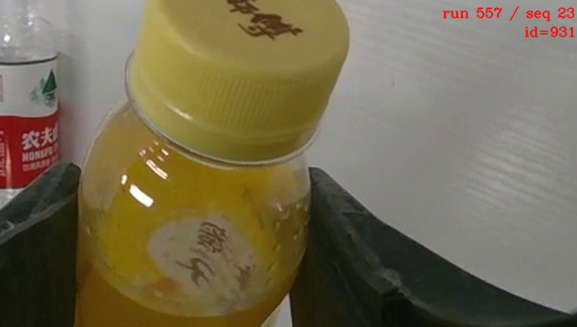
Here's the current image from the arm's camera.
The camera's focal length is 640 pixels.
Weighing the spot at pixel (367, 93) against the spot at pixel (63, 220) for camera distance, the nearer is the spot at pixel (63, 220).
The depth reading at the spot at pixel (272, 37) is nine centimetres.
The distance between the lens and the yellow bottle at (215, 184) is ten centimetres.
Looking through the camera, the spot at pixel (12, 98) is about forty-one centimetres away.
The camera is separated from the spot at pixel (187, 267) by eleven centimetres.
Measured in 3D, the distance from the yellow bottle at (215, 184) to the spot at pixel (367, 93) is twenty-six centimetres.
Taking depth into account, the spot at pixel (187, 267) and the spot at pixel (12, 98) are thirty-five centimetres apart.
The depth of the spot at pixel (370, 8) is thirty-three centimetres.
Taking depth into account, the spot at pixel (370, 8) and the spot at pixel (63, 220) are twenty-six centimetres apart.
